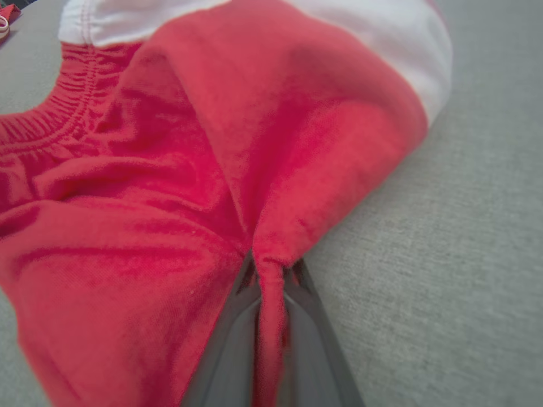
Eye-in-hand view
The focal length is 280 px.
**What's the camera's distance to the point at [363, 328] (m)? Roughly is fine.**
0.09

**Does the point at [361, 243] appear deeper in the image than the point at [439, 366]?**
Yes

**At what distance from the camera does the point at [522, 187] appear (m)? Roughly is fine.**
0.10

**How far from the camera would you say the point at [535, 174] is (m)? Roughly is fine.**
0.10

